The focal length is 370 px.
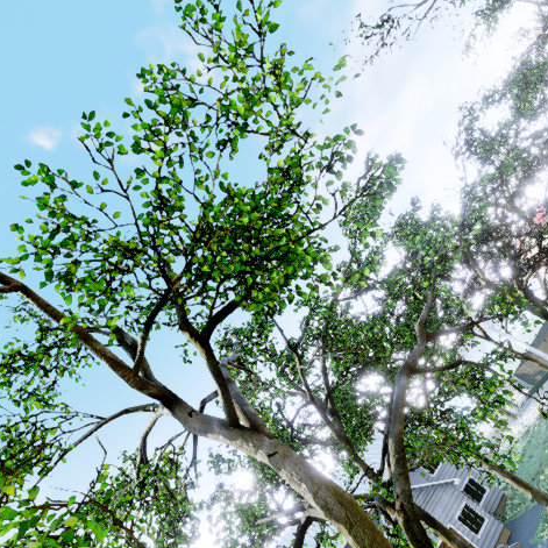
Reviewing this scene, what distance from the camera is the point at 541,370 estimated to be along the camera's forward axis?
149ft

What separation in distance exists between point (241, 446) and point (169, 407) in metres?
1.63

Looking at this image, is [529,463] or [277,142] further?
[529,463]

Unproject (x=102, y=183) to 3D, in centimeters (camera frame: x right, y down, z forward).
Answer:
(-239, -126, 493)

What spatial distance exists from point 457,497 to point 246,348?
19.3 m

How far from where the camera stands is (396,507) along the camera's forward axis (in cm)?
508

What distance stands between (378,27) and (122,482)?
139ft

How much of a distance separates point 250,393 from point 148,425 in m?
3.54

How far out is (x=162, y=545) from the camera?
7.05m

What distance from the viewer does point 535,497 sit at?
19.4 meters

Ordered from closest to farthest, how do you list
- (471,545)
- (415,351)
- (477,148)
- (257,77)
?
1. (257,77)
2. (415,351)
3. (471,545)
4. (477,148)

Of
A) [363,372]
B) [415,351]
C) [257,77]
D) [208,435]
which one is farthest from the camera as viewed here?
[363,372]

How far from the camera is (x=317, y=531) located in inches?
1021

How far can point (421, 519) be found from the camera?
13.9 m

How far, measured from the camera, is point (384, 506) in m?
5.47

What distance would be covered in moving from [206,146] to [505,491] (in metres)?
33.5

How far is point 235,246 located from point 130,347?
3485mm

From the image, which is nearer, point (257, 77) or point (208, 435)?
point (257, 77)

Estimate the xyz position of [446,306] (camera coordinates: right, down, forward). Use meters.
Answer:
(8.36, 1.59, 19.41)

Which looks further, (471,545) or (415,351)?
(471,545)

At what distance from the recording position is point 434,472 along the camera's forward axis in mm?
27497

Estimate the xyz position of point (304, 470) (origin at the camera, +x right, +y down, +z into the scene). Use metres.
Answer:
(0.37, 2.64, 5.05)

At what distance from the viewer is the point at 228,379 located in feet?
23.5
